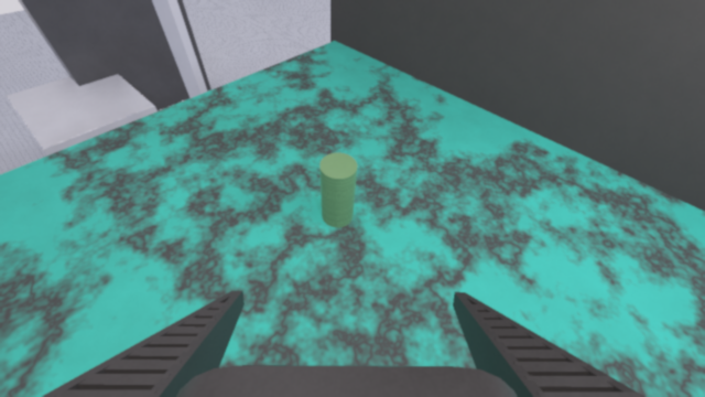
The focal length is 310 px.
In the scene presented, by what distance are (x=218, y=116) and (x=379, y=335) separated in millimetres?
412

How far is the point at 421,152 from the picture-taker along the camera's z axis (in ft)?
1.523

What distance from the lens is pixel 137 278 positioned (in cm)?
31.4

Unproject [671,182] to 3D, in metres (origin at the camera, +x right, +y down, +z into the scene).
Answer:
(0.439, -0.022, 0.423)

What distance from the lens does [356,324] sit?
0.970 feet

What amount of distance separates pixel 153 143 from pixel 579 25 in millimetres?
604

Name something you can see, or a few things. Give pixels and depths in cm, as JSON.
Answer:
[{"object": "cylinder", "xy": [337, 189], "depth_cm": 31.5}]

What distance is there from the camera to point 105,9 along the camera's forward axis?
5.179 ft

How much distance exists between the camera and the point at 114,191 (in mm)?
386

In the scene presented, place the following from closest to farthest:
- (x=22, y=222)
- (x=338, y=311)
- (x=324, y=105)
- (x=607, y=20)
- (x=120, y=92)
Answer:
(x=338, y=311), (x=22, y=222), (x=607, y=20), (x=324, y=105), (x=120, y=92)

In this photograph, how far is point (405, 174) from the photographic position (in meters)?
0.432

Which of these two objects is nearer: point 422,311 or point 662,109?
point 422,311

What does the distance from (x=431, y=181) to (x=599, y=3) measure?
292 millimetres

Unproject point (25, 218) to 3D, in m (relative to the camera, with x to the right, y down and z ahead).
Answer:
(-0.375, 0.023, 0.353)

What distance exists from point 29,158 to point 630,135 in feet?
8.315

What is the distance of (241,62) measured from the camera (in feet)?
8.302

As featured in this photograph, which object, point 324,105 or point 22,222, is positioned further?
point 324,105

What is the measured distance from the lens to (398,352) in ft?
0.924
